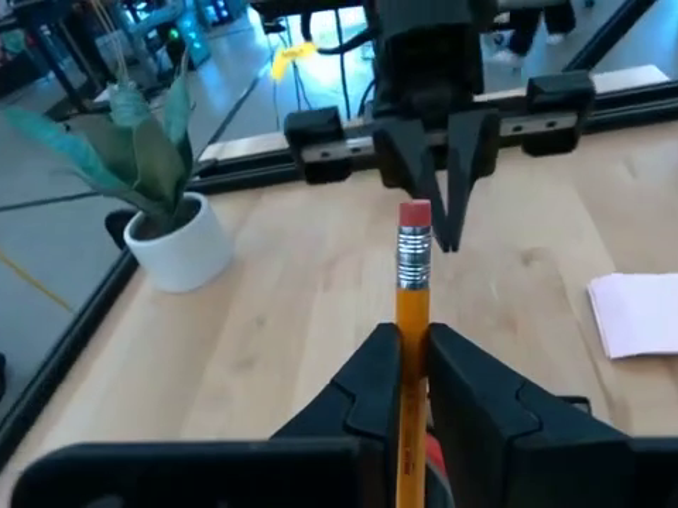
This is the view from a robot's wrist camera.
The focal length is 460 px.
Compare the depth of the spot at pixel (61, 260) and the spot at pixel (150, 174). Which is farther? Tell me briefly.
The spot at pixel (61, 260), I'd say.
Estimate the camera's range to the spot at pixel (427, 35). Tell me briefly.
Maybe 266 mm.
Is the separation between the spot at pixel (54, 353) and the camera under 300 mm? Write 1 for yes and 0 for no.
0
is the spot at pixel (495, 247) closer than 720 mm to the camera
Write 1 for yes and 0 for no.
1
